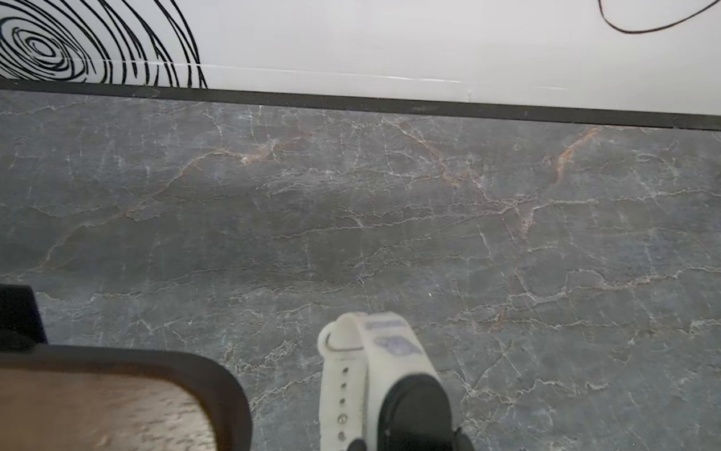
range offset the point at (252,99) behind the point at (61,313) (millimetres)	98
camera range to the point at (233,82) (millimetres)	413
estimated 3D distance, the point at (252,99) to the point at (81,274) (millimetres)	197
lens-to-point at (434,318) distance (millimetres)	271
